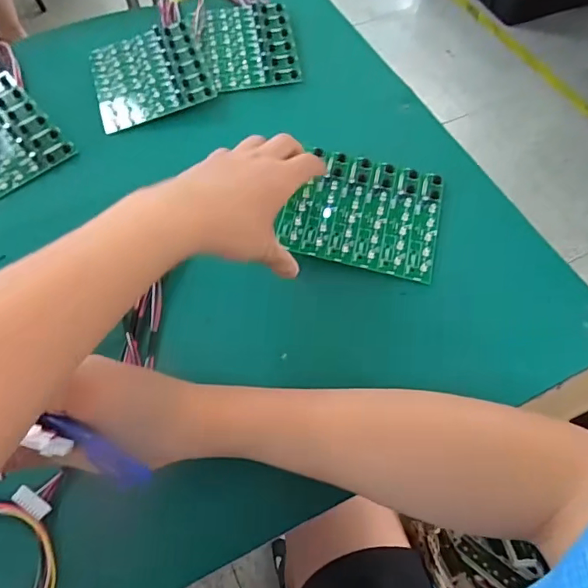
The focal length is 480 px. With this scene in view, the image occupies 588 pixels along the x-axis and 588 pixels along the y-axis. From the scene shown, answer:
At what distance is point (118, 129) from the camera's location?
0.495m

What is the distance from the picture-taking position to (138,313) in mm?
387

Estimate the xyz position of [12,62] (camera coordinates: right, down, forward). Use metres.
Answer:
(-0.305, -0.251, 0.522)

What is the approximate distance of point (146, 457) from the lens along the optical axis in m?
0.295

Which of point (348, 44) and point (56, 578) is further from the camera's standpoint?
point (348, 44)

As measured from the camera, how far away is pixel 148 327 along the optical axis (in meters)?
0.385

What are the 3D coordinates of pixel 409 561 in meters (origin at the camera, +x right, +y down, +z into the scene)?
(0.123, 0.285, 0.512)

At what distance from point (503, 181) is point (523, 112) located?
8.56 inches

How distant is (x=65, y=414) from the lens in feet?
0.922

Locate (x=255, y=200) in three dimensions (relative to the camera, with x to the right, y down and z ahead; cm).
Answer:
(-2.6, -6.2, 32.0)

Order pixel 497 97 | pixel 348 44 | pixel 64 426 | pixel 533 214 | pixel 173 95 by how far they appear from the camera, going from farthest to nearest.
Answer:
pixel 497 97 → pixel 533 214 → pixel 348 44 → pixel 173 95 → pixel 64 426

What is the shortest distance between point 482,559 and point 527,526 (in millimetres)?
497

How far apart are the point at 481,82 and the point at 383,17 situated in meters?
0.484

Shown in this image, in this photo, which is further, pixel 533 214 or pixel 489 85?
pixel 489 85

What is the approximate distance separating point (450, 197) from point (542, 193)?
103.0cm

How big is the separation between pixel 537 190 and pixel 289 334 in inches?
46.29

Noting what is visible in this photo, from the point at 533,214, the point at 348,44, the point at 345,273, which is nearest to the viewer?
the point at 345,273

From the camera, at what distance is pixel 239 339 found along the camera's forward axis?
404mm

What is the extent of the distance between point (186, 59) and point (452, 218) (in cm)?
33.1

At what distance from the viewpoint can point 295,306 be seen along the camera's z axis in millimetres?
416

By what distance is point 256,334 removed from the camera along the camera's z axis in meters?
0.408

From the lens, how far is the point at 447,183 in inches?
17.77

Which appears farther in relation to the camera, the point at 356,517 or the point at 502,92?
the point at 502,92
